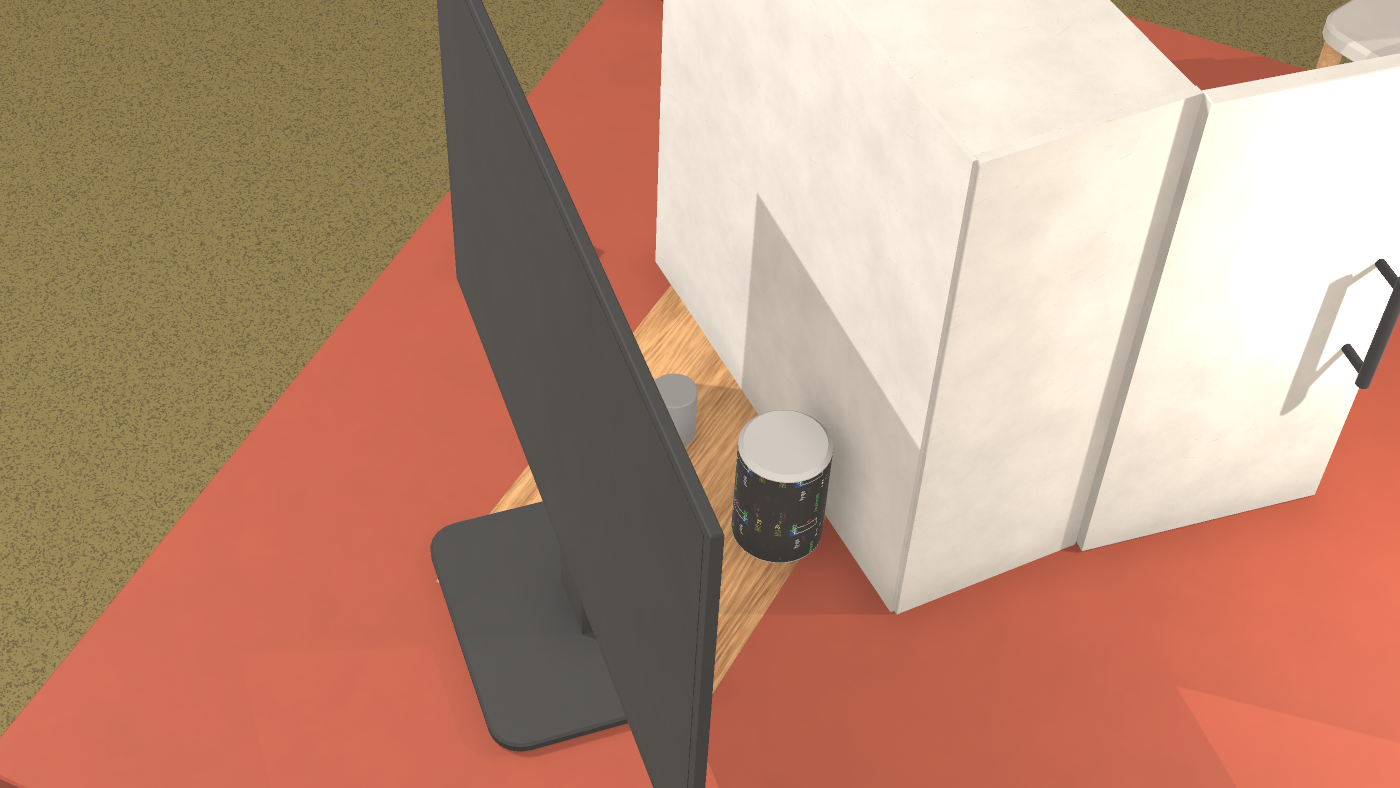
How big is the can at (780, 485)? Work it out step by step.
Actual span ~ 12.6 cm
Opposite edges: (771, 562), (790, 410)
Span in pixels = sqrt((790 - 771)**2 + (562 - 410)**2) = 153 px
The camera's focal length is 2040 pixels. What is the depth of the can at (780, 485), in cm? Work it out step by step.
Depth = focal length * actual span / span in pixels = 2040 * 12.6 / 153 = 168.0 cm
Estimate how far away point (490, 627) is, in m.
1.572
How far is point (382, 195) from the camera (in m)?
3.113
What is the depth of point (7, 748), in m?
1.496
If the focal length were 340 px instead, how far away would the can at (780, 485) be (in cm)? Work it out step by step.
Depth = focal length * actual span / span in pixels = 340 * 12.6 / 153 = 28.0 cm
